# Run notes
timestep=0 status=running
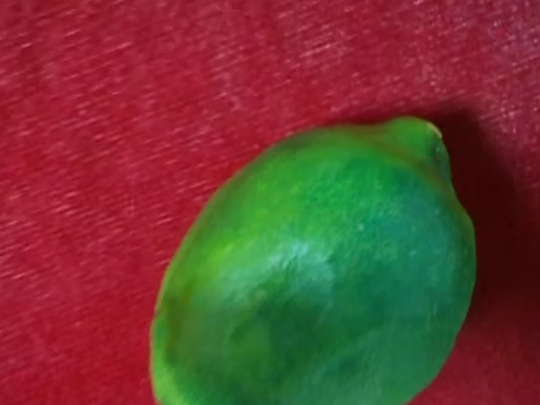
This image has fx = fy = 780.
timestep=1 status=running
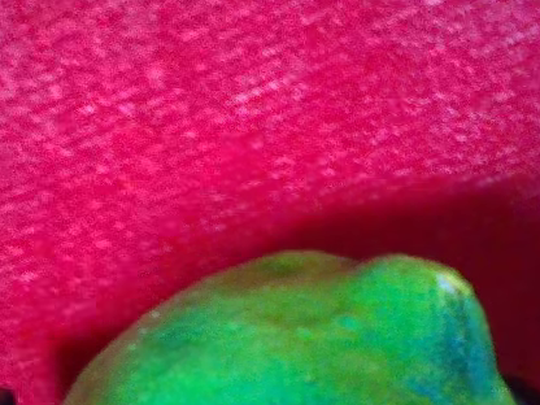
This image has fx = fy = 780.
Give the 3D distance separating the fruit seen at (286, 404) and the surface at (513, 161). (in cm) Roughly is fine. Best guess: 6 centimeters.
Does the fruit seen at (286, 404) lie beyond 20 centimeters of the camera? No.
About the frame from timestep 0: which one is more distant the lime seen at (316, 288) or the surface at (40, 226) I'd go with the surface at (40, 226).
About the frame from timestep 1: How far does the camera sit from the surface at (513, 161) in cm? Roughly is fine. Somewhere near 12 centimeters.
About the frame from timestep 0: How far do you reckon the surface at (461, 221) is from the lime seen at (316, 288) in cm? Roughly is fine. Around 4 centimeters.
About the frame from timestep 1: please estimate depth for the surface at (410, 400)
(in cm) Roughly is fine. 8 centimeters.
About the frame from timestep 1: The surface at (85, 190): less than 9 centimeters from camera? No.
